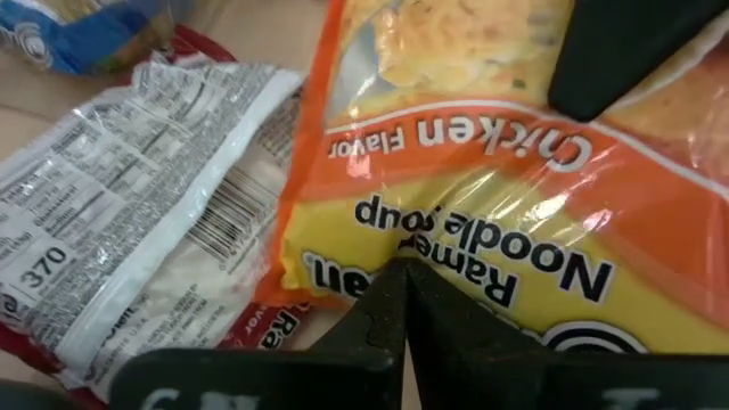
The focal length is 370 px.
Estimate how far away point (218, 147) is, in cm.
13.1
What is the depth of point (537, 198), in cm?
8.9
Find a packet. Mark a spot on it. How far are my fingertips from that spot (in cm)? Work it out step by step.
Where the fingertips would meet: pixel (402, 273), depth ≈ 11.0 cm
Packet: pixel (107, 187), depth ≈ 12.1 cm
Forward = object depth - fingertip depth = 12.1 - 11.0 = 1.1 cm
Right of the fingertips ≈ -9.6 cm
Down from the fingertips ≈ -2.6 cm
Total distance = √(forward² + right² + down²) = √(1.1² + (-9.6)² + (-2.6)²) = 10.0 cm
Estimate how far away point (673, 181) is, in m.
0.082
